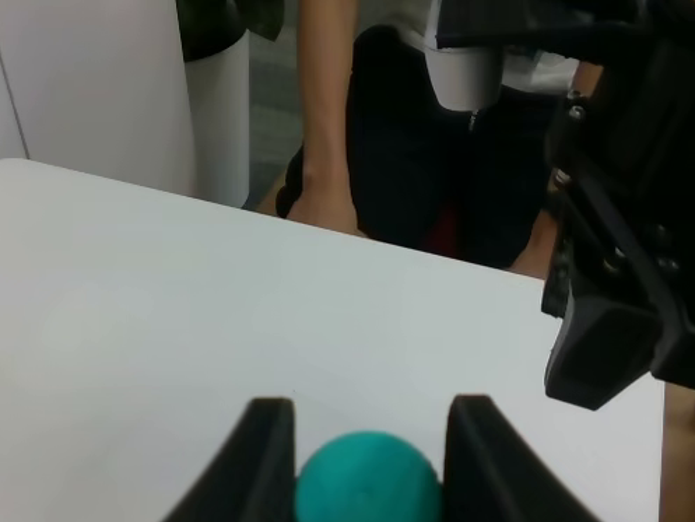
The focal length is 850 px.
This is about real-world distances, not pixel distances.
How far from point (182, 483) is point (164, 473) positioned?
0.01 metres

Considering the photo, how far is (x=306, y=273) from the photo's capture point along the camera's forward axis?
0.56 metres

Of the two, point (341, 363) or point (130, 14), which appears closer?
point (341, 363)

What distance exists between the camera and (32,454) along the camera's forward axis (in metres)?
0.43

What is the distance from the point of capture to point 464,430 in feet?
0.35

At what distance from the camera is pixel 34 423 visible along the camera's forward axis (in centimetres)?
45.1

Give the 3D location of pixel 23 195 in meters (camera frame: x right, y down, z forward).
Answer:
(-0.234, -0.047, 0.616)

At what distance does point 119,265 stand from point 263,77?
1.54 metres

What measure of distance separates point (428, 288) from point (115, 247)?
0.21 m

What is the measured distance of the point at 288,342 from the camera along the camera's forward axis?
0.51 m

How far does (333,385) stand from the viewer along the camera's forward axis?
481 mm

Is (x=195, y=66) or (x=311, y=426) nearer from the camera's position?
(x=311, y=426)

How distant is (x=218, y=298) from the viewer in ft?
1.76

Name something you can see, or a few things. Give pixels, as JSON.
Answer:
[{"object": "person", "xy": [425, 79]}]

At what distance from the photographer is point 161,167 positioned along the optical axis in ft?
3.39

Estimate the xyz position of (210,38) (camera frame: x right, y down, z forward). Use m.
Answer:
(-0.208, -0.337, 1.289)

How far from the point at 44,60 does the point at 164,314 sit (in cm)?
32.0

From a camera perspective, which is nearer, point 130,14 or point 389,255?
point 389,255
